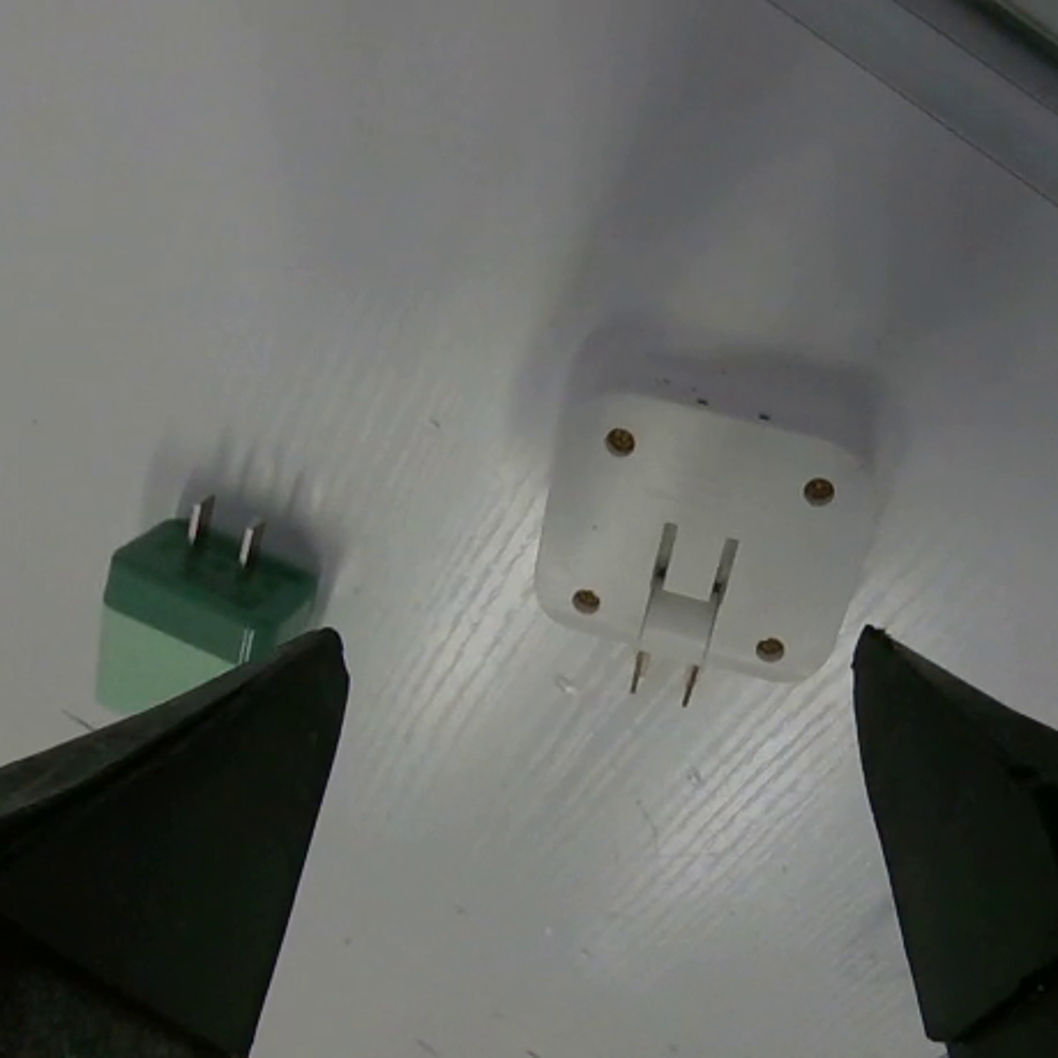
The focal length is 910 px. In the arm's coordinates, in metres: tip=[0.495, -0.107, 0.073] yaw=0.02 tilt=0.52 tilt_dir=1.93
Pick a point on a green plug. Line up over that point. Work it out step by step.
Green plug: at (197, 605)
Spot straight below the gripper: (640, 559)
Offset right in the picture ≈ -0.096 m
Offset up in the picture ≈ -0.014 m
Picture right, in the arm's axes = (cos(yaw), sin(yaw)) = (cos(0.02), sin(0.02)) = (1.000, 0.020)
Picture up, in the arm's axes = (-sin(yaw), cos(yaw)) = (-0.020, 1.000)
Move = offset right × picture right + offset up × picture up = -0.096 × (1.000, 0.020) + (-0.014) × (-0.020, 1.000) = (-0.096, -0.016) m
Target = tip + move = (0.495, -0.107) + (-0.096, -0.016) = (0.399, -0.123) m
Length of the move = √((-0.096)² + (-0.016)²) = 0.097 m
Already lined up (within 0.02 m)? 0.097 ≥ 0.02, so no
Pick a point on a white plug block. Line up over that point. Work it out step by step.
White plug block: at (708, 531)
Spot straight below the gripper: (640, 559)
Offset right in the picture ≈ 0.014 m
Offset up in the picture ≈ 0.007 m
Picture right, in the arm's axes = (cos(yaw), sin(yaw)) = (cos(0.02), sin(0.02)) = (1.000, 0.020)
Picture up, in the arm's axes = (-sin(yaw), cos(yaw)) = (-0.020, 1.000)
Move = offset right × picture right + offset up × picture up = 0.014 × (1.000, 0.020) + 0.007 × (-0.020, 1.000) = (0.014, 0.007) m
Target = tip + move = (0.495, -0.107) + (0.014, 0.007) = (0.509, -0.100) m
Length of the move = √(0.014² + 0.007²) = 0.016 m
Already lined up (within 0.02 m)? 0.016 < 0.02, so yes
